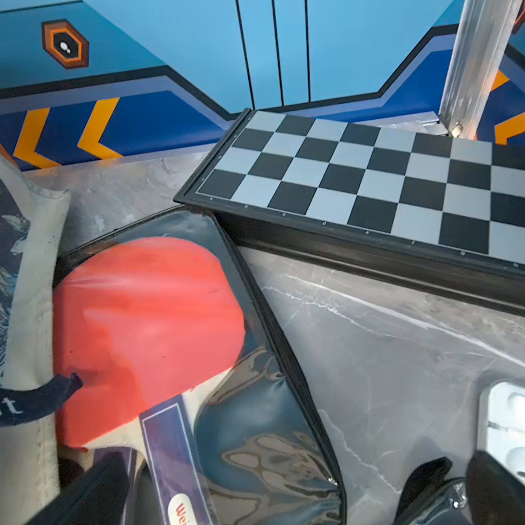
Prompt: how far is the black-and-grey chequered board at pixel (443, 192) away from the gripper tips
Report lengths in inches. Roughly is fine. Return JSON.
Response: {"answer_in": 10}

